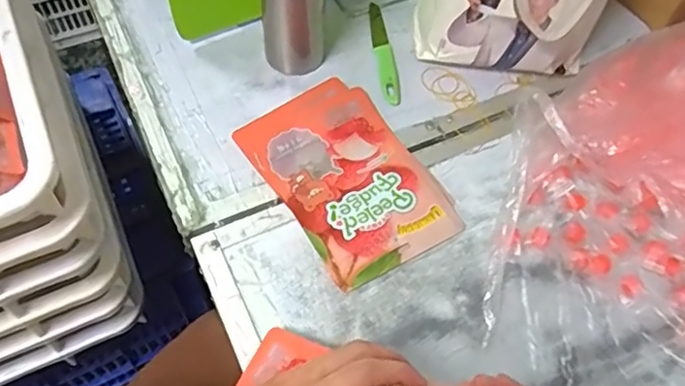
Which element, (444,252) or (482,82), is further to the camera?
(482,82)

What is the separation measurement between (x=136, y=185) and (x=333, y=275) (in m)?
0.455

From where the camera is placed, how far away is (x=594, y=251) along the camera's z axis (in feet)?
1.991

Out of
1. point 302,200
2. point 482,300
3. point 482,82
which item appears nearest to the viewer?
point 482,300

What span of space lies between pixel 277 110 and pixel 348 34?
0.563ft

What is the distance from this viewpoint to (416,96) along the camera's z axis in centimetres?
72.6

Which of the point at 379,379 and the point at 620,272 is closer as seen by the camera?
the point at 379,379

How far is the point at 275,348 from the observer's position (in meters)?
0.532

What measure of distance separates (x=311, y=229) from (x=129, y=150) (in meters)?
0.476

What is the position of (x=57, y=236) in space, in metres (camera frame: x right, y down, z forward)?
(-0.261, 0.039, 0.529)

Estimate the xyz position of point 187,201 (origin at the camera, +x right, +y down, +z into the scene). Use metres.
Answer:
(-0.171, 0.009, 0.636)

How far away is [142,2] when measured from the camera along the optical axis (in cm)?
78.8

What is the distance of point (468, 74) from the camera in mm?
748

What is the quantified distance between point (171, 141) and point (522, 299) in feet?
1.403

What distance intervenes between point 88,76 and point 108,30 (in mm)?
272

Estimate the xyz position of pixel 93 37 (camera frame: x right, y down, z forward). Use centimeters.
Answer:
(-67.9, -42.4, 157.5)

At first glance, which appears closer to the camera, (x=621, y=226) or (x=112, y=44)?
(x=621, y=226)

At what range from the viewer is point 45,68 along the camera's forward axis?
0.617 m

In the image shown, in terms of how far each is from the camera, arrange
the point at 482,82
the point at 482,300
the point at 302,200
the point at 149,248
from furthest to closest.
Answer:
the point at 149,248 > the point at 482,82 > the point at 302,200 > the point at 482,300

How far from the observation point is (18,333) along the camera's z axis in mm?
643

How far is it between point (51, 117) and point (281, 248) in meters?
0.274

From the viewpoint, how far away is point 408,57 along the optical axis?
76.4 cm

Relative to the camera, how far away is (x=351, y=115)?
2.282ft
